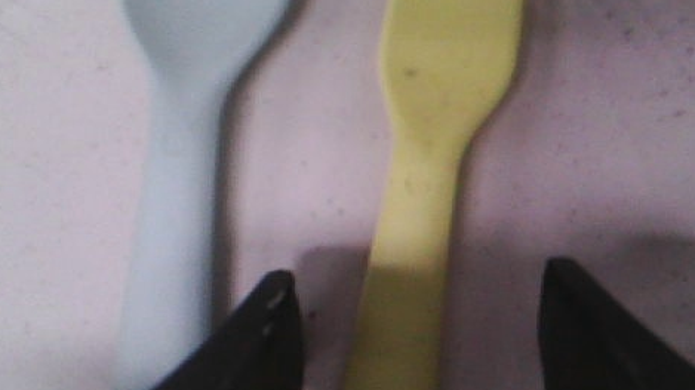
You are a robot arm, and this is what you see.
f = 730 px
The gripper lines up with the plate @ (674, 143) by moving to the right.
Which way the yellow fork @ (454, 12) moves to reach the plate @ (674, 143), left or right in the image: right.
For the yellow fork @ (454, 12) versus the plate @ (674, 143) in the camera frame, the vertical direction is up.
